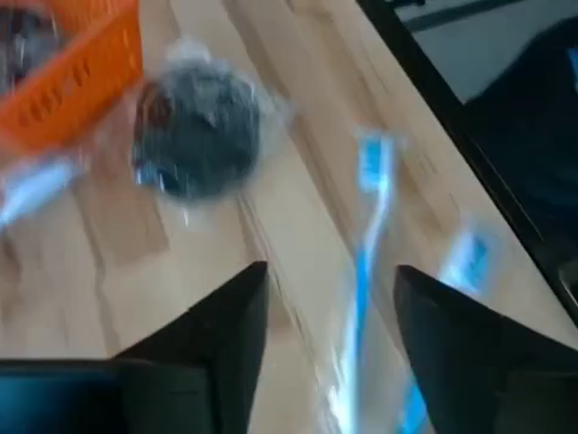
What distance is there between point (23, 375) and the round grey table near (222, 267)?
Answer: I don't see a round grey table.
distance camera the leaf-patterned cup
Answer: There isn't a leaf-patterned cup in this view.
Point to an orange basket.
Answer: (54, 72)
